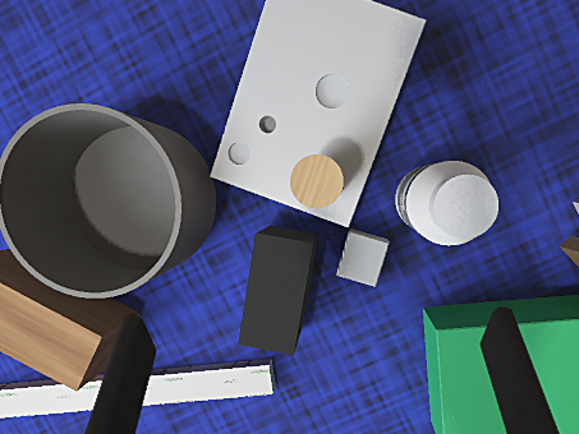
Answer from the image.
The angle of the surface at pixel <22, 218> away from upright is 1°.
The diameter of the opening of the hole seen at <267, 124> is 0.4 inches.
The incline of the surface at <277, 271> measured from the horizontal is 0°.
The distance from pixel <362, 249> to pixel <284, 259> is 2.2 inches.
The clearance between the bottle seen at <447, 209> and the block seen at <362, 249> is 0.7 inches.
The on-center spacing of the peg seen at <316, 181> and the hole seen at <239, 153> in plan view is 2.1 inches.
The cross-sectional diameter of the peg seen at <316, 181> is 1.0 inches.
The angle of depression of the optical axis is 82°.
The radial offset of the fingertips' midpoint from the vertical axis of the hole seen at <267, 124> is 3.2 inches.
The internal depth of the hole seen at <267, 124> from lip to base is 0.4 inches.
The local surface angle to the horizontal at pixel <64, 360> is 0°.
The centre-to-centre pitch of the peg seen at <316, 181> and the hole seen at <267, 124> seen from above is 1.9 inches.
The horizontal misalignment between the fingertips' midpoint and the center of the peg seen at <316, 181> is 1.5 inches.
